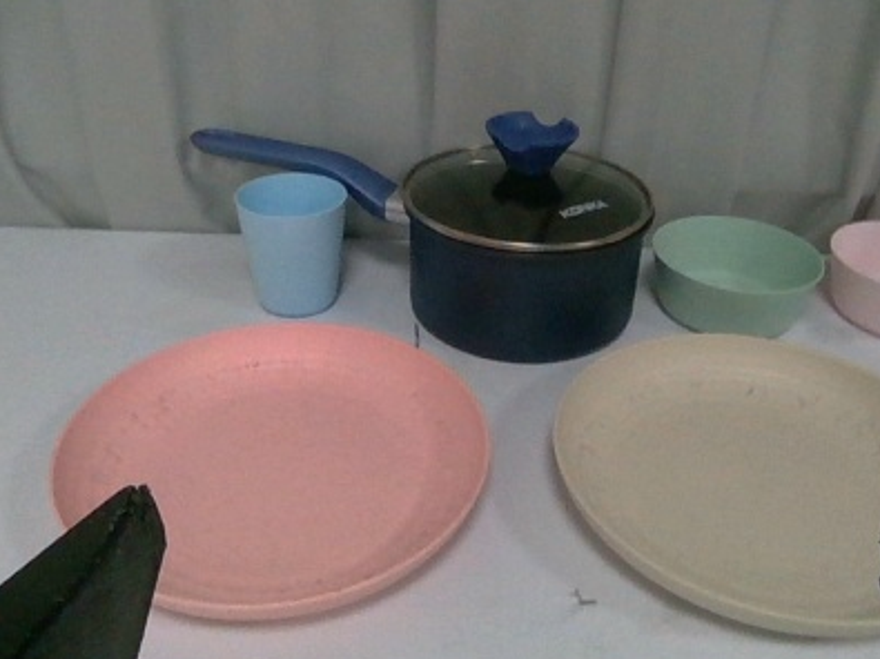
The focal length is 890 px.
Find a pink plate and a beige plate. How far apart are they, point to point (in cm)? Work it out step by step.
Pink plate: pixel (270, 464), depth ≈ 49.2 cm
Beige plate: pixel (776, 473), depth ≈ 48.4 cm
Difference in the image plane ≈ 27.7 cm
Depth difference = 49.2 - 48.4 = 0.8 cm
Distance = sqrt(difference in the image plane^2 + depth difference^2) = sqrt(27.7^2 + 0.8^2) = 27.7 cm
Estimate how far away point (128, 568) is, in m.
0.09
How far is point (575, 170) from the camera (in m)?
0.61
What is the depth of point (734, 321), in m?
0.60
